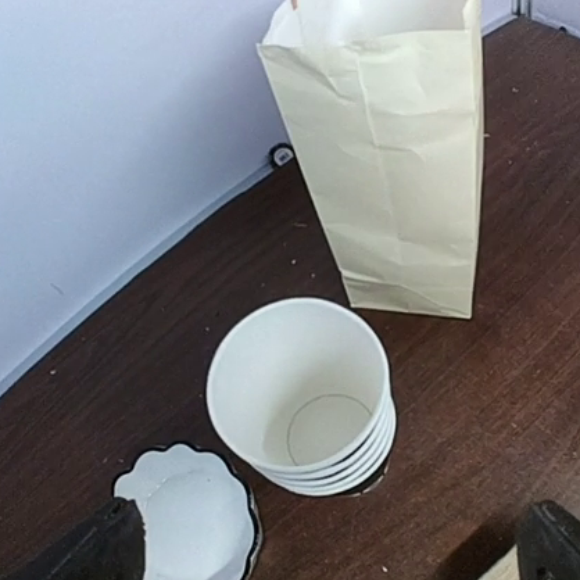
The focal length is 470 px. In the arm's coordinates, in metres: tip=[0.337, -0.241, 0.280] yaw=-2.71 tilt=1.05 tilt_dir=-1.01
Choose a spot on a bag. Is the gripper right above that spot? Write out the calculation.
Bag: pixel (372, 45)
Spot straight below the gripper: (409, 562)
Offset right in the picture ≈ 0.021 m (measured parallel to the ground, though from here the point appears left of the landing spot)
Offset up in the picture ≈ 0.198 m
Picture right, in the arm's axes = (cos(yaw), sin(yaw)) = (cos(-2.71), sin(-2.71)) = (-0.908, -0.418)
Picture up, in the arm's axes = (-sin(yaw), cos(yaw)) = (0.418, -0.908)
Move = offset right × picture right + offset up × picture up = 0.021 × (-0.908, -0.418) + 0.198 × (0.418, -0.908) = (0.064, -0.189) m
Goal = tip + move = (0.337, -0.241) + (0.064, -0.189) = (0.401, -0.430) m
Length of the move = √(0.064² + (-0.189)²) = 0.200 m
Lined up (within 0.02 m)? 0.200 ≥ 0.02, so no
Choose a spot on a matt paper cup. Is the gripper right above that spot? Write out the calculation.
Matt paper cup: pixel (301, 405)
Spot straight below the gripper: (409, 562)
Offset right in the picture ≈ -0.063 m
Offset up in the picture ≈ 0.106 m
Picture right, in the arm's axes = (cos(yaw), sin(yaw)) = (cos(-2.71), sin(-2.71)) = (-0.908, -0.418)
Picture up, in the arm's axes = (-sin(yaw), cos(yaw)) = (0.418, -0.908)
Move = offset right × picture right + offset up × picture up = -0.063 × (-0.908, -0.418) + 0.106 × (0.418, -0.908) = (0.102, -0.070) m
Goal = tip + move = (0.337, -0.241) + (0.102, -0.070) = (0.439, -0.311) m
Length of the move = √(0.102² + (-0.070)²) = 0.124 m
Lined up (within 0.02 m)? 0.124 ≥ 0.02, so no
